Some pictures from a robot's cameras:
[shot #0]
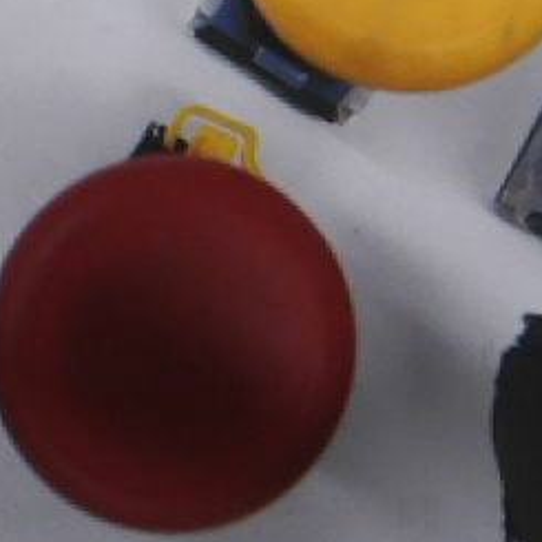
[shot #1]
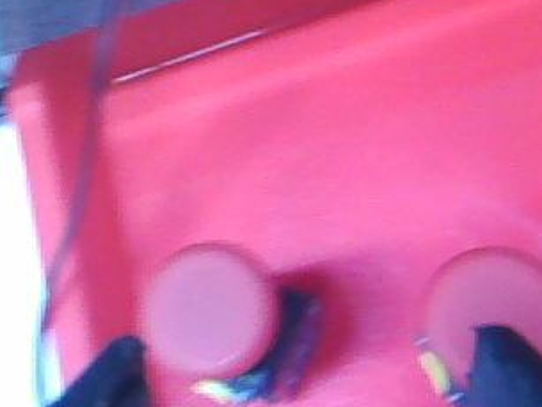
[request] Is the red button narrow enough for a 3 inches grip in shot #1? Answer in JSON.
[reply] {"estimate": true}
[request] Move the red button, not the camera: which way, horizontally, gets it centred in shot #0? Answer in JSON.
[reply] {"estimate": "right"}
